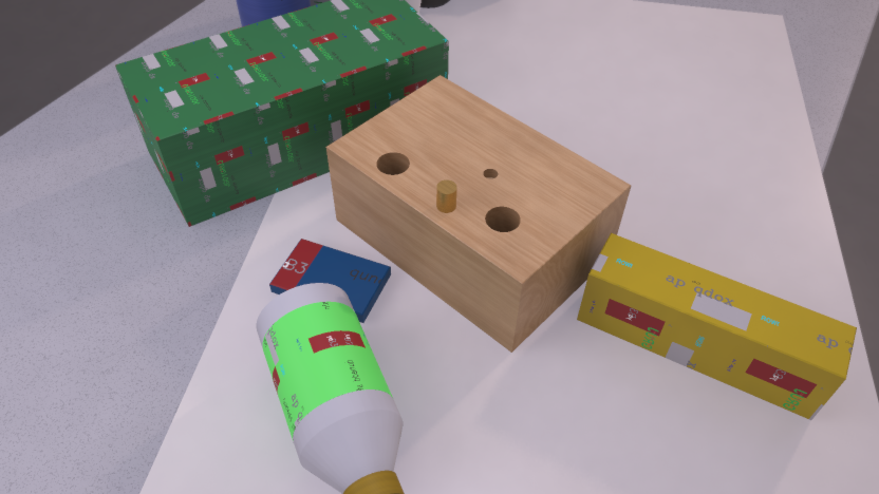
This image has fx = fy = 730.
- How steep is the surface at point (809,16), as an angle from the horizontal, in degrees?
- 0 deg
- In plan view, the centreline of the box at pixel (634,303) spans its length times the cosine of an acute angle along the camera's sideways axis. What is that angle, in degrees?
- 29 deg
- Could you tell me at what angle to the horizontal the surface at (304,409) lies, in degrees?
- 40 deg
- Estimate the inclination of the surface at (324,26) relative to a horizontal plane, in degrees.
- 0 deg
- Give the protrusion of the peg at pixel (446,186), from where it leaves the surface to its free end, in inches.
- 0.6 inches
